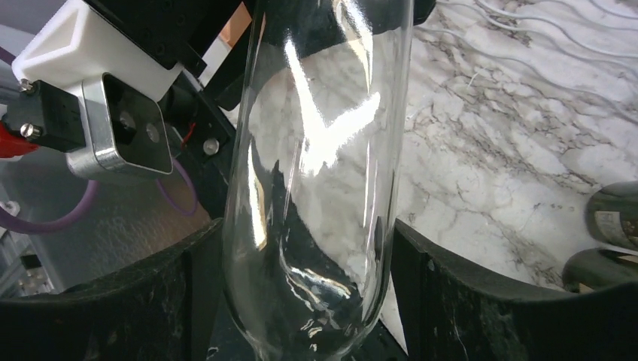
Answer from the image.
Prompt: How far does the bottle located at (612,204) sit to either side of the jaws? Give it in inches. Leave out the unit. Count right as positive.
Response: 11.7

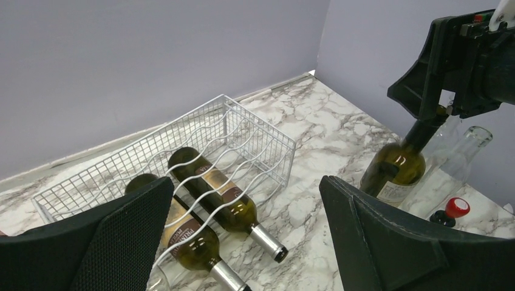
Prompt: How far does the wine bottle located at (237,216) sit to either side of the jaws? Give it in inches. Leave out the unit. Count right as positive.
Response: -1.2

